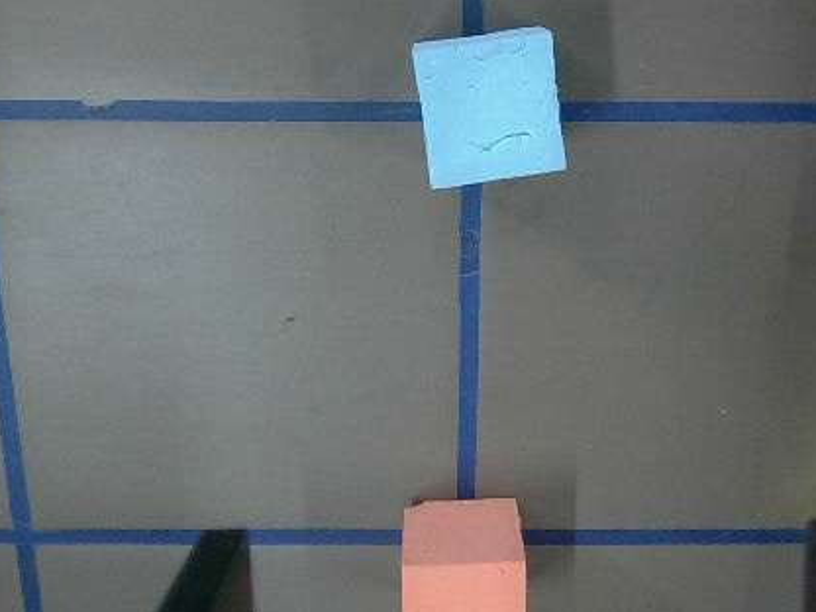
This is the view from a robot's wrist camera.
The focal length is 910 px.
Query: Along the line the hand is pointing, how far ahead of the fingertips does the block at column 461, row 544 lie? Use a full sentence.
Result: Looking down the gripper's axis, the fingertips are behind the block at column 461, row 544 by 0.292 m.
